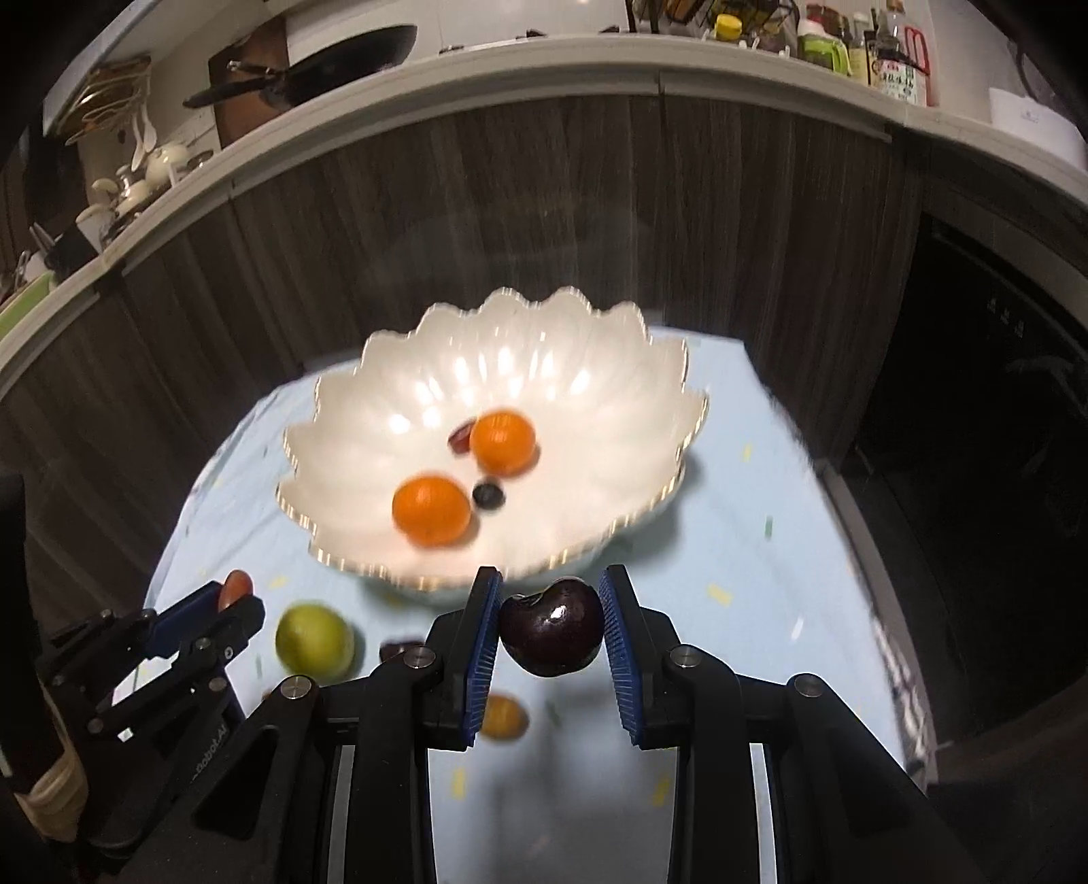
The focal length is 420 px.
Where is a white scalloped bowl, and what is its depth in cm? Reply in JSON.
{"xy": [602, 394], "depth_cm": 32.7}
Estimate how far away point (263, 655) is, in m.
0.21
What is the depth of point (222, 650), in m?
0.11
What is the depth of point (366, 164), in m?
0.39
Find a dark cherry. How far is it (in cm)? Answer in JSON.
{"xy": [553, 630], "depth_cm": 10.1}
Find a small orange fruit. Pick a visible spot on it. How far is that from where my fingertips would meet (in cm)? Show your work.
Where the fingertips would meet: at (554, 584), depth ≈ 12.9 cm
Small orange fruit: at (432, 511), depth ≈ 23.4 cm
Ahead = object depth - fingertip depth = 23.4 - 12.9 = 10.5 cm
Right of the fingertips ≈ -6.9 cm
Down from the fingertips ≈ -1.2 cm
Straight-line distance = √(ahead² + right² + down²) = √(10.5² + (-6.9)² + (-1.2)²) = 12.6 cm
